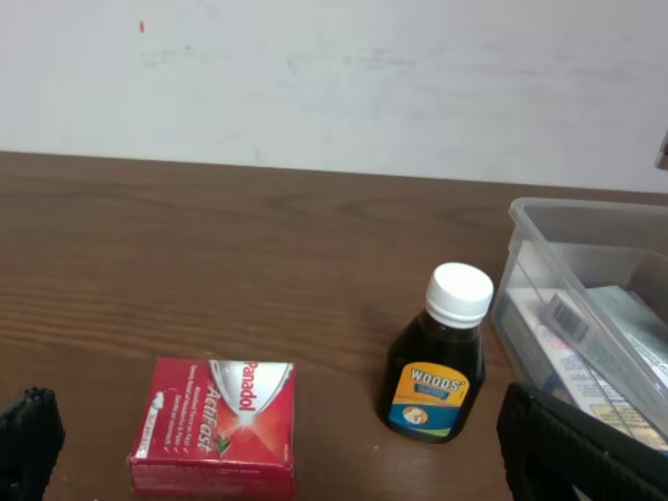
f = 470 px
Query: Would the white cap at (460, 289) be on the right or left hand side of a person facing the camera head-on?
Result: left
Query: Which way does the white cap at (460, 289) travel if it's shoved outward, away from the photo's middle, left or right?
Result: right
